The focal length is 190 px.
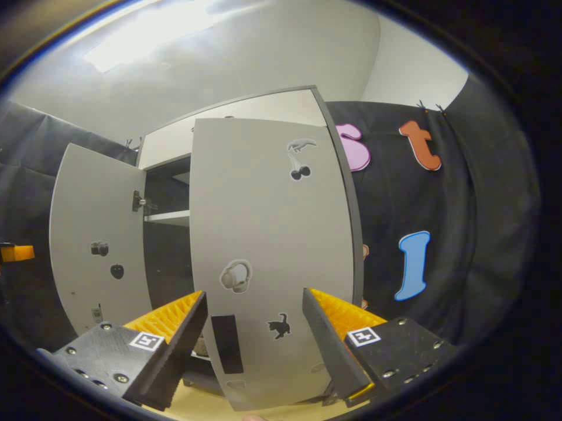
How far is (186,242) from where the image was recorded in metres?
0.58

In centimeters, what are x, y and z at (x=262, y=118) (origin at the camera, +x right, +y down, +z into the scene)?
(-3.4, -23.6, 37.6)

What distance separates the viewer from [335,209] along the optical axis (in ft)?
0.99

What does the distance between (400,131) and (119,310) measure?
1.14 meters

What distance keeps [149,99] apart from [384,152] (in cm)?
182.2

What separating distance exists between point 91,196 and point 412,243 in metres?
0.95

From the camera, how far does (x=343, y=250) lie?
29.2cm

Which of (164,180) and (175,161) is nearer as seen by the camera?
(175,161)

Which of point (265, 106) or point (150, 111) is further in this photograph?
point (150, 111)

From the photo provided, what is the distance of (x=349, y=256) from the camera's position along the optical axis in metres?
0.29

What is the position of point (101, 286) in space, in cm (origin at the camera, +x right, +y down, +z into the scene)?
(-35.0, 17.5, 21.6)

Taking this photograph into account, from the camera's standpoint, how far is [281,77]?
1345 mm

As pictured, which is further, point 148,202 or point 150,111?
point 150,111

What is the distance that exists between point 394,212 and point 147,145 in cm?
85.4

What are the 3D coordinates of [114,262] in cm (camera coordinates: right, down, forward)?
(-35.1, 12.9, 27.0)

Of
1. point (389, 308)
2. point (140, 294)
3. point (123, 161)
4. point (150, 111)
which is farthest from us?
point (150, 111)

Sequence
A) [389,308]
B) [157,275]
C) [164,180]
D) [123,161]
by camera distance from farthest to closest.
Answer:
[123,161] > [389,308] > [164,180] > [157,275]

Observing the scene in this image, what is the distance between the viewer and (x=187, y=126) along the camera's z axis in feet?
1.34

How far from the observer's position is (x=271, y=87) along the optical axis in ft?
4.79

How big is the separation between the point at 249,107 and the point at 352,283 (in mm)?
480

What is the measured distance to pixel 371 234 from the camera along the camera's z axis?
2.013 ft

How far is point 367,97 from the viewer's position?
153.8cm

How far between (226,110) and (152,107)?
5.044ft
